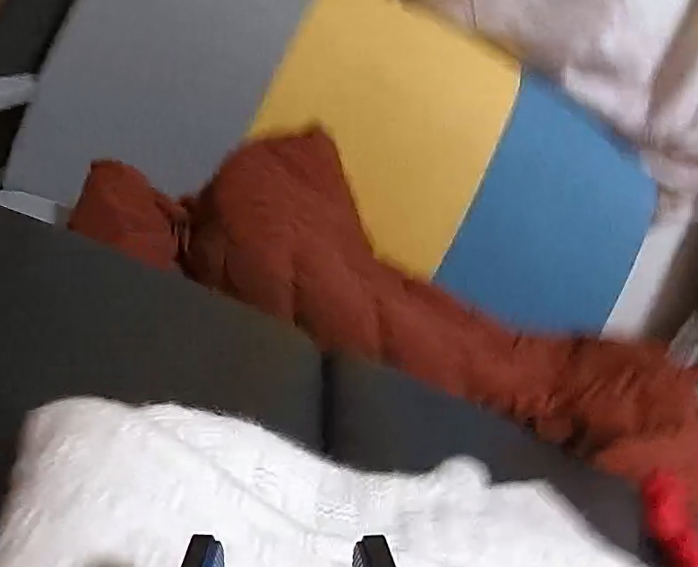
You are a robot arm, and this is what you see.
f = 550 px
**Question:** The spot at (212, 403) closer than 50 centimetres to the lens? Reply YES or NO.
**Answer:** YES

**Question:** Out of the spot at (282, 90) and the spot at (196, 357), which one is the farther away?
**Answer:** The spot at (282, 90)

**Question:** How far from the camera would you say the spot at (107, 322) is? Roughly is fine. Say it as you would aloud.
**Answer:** Twenty-seven centimetres

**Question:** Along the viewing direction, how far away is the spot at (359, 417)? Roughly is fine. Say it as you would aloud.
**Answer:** Thirty-one centimetres

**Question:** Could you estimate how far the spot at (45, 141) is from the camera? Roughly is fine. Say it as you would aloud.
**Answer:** Eighty-three centimetres

